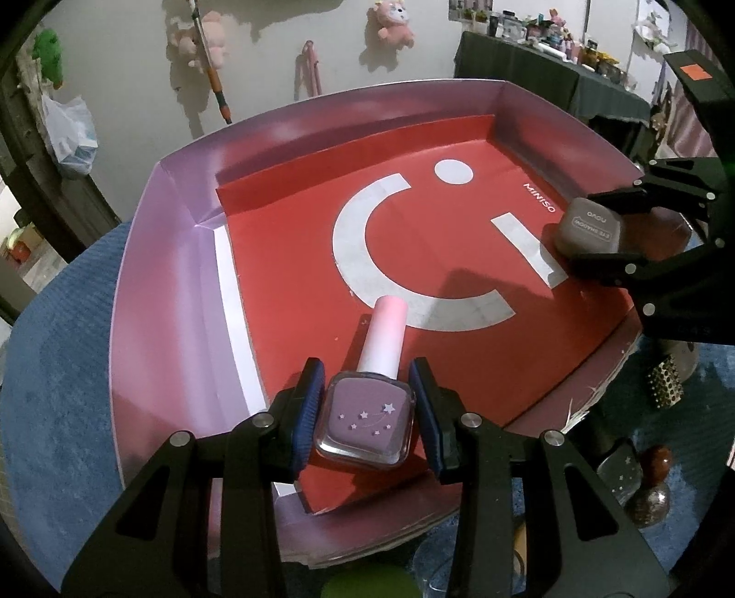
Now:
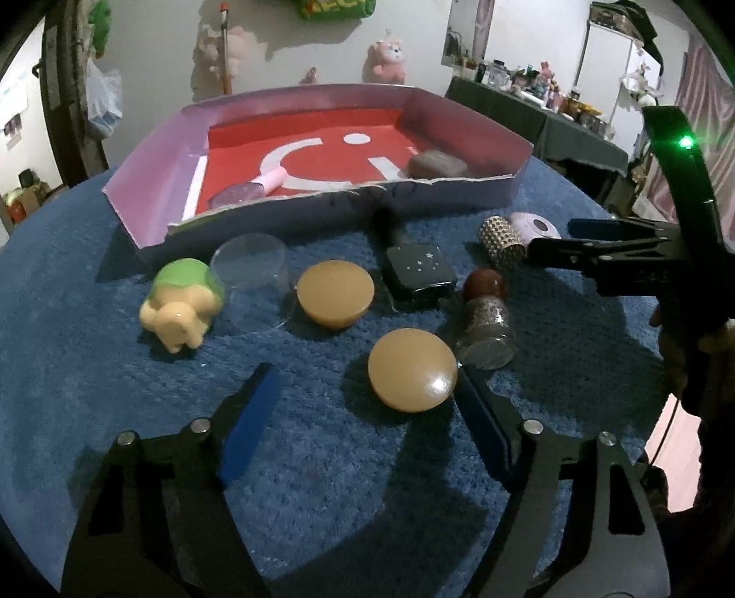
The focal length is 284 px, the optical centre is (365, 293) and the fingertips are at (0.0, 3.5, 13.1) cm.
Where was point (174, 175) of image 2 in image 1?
[186, 285]
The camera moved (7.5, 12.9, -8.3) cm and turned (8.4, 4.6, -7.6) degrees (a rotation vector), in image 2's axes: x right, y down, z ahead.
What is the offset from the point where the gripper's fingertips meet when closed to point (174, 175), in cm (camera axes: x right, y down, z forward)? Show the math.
Match in image 1: (186, 285)
Lens distortion: too large to triangulate
Estimated depth ≈ 22.6 cm
Right of the camera ≈ -19.7 cm
Down from the camera ≈ -12.1 cm
Offset = (right, down, depth) - fingertips = (-19.7, -12.1, 22.6) - (0.0, 3.5, 13.1) = (-19.7, -15.6, 9.5) cm
Would closing now pinch that exact spot? no
